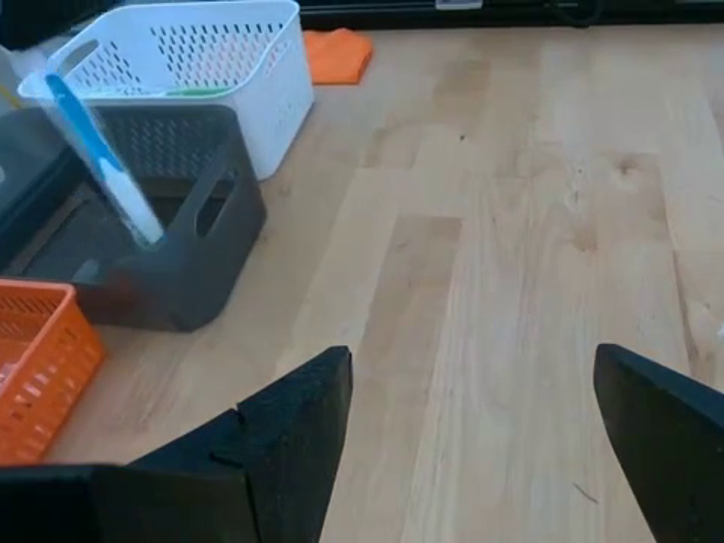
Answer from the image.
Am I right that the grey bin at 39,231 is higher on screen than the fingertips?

Yes.

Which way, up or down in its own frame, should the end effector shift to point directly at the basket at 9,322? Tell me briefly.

It's down.

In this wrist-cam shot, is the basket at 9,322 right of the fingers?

no

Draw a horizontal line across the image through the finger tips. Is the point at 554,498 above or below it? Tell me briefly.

The point at 554,498 appears below the finger tips in the image.

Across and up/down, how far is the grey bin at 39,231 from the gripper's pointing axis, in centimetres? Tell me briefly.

Shift 32.4 cm to the left and 4.4 cm down.

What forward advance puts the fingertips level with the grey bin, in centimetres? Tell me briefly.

28.3 cm more.

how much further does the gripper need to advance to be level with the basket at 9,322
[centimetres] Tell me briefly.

The basket at 9,322: 18.1 cm.

